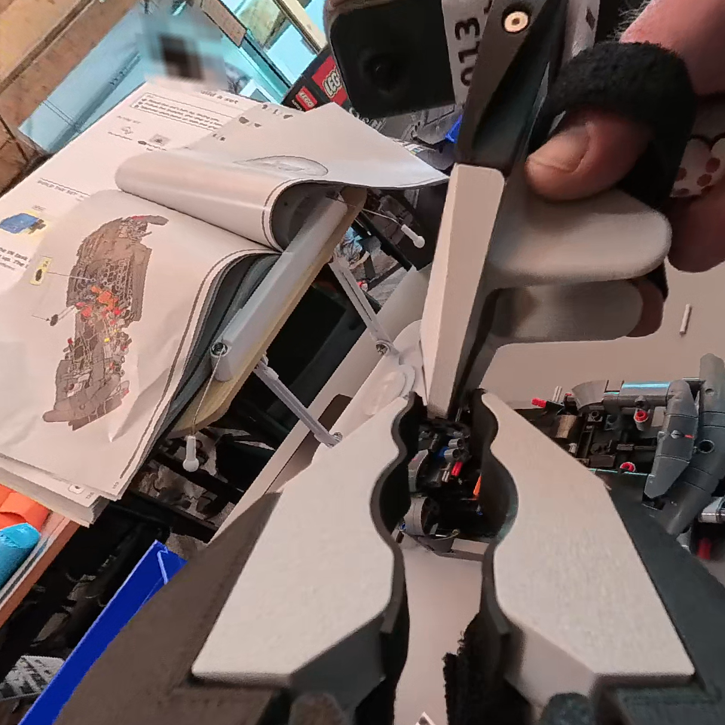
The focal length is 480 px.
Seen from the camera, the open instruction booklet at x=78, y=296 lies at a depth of 17.1 inches.
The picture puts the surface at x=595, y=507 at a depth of 3.2 inches.
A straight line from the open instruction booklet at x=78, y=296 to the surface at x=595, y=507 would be 17.5 inches long.
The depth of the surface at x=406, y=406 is 4.8 inches.
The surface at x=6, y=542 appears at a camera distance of 69.6 inches.
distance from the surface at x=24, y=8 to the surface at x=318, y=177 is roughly 275.1 inches
